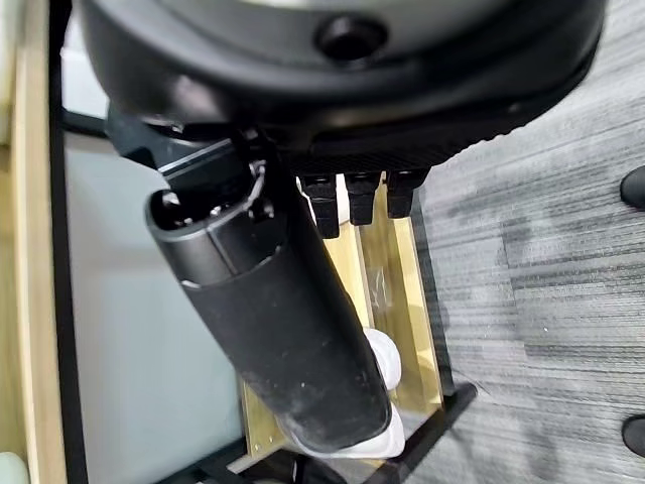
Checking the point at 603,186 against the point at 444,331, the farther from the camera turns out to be the point at 444,331.
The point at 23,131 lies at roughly 217mm from the camera.
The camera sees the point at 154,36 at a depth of 39mm.
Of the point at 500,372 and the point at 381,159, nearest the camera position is the point at 381,159.
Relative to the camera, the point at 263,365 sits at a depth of 77mm.
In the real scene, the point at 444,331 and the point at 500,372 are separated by 120mm, point to point.
